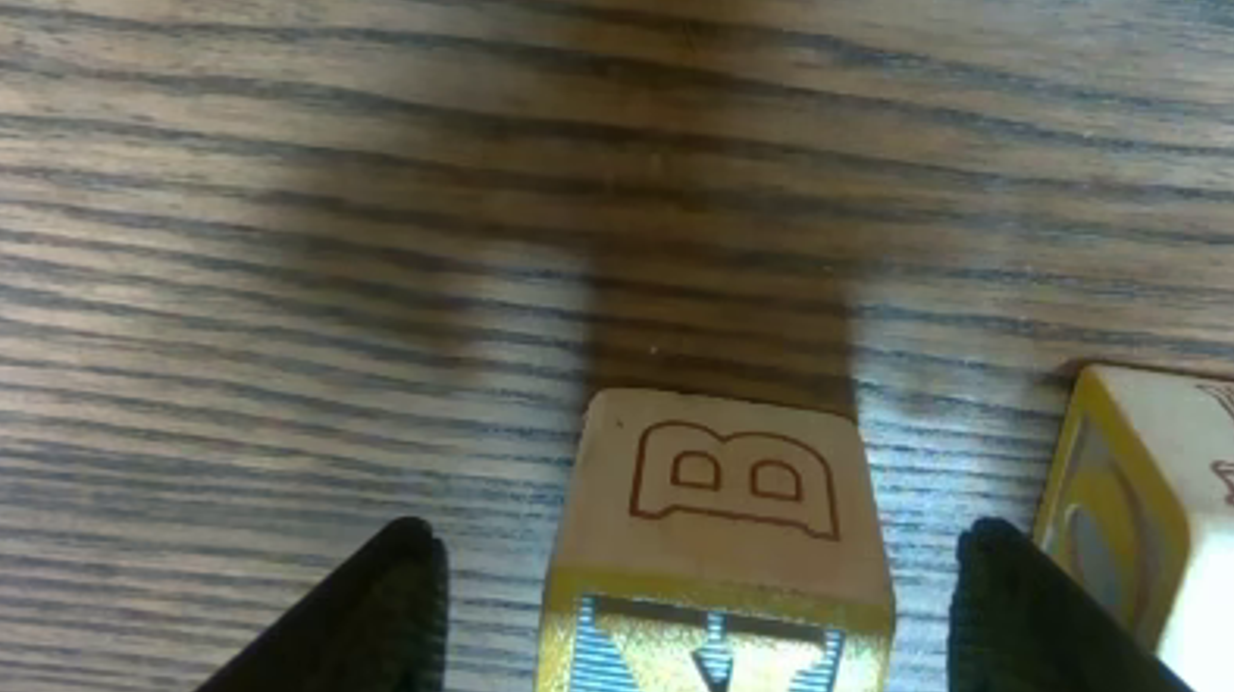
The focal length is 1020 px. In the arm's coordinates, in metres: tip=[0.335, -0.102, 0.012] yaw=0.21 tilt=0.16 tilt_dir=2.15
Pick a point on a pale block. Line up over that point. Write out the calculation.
Pale block: pixel (721, 612)
Where the gripper would land: (675, 578)
Error right in the image ≈ 0.005 m
Error up in the image ≈ 0.003 m
Image right, in the arm's axes = (cos(yaw), sin(yaw)) = (cos(0.21), sin(0.21)) = (0.978, 0.208)
Image up, in the arm's axes = (-sin(yaw), cos(yaw)) = (-0.208, 0.978)
Move = error right × image right + error up × image up = 0.005 × (0.978, 0.208) + 0.003 × (-0.208, 0.978) = (0.004, 0.004) m
Target = tip + move = (0.335, -0.102) + (0.004, 0.004) = (0.339, -0.098) m
Length of the move = √(0.004² + 0.004²) = 0.006 m
Lined up already (within 0.02 m)? 0.006 < 0.02, so yes
